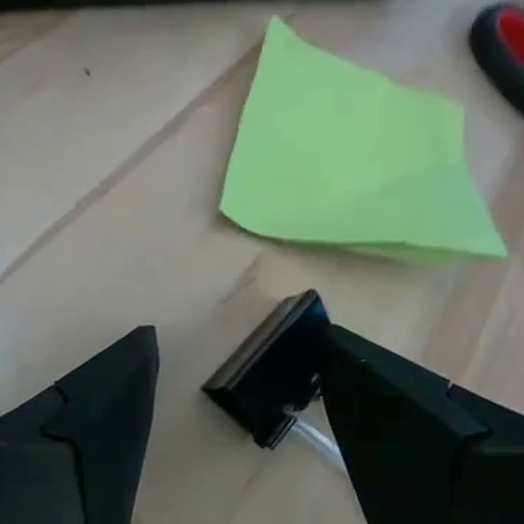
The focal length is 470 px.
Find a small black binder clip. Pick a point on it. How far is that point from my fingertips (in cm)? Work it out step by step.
Where the fingertips would meet: pixel (239, 348), depth ≈ 11.0 cm
Small black binder clip: pixel (268, 370), depth ≈ 10.4 cm
Forward = object depth - fingertip depth = 10.4 - 11.0 = -0.6 cm
Right of the fingertips ≈ 0.6 cm
Down from the fingertips ≈ 0.4 cm
Total distance = √(forward² + right² + down²) = √((-0.6)² + 0.6² + 0.4²) = 0.9 cm
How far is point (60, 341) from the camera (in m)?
0.103
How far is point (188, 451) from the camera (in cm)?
10.2
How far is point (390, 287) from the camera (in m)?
0.129
